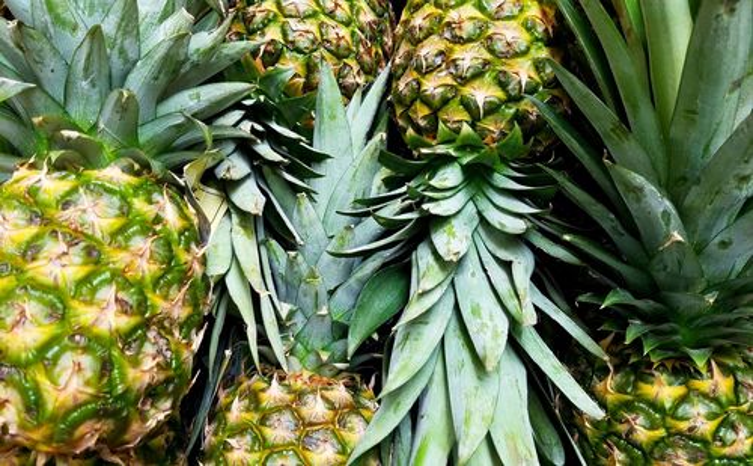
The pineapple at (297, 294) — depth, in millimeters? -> around 739 mm
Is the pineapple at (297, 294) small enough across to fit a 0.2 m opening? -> yes
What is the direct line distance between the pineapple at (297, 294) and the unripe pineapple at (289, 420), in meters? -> around 0.089 m
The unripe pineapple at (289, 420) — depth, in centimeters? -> around 69.6 cm
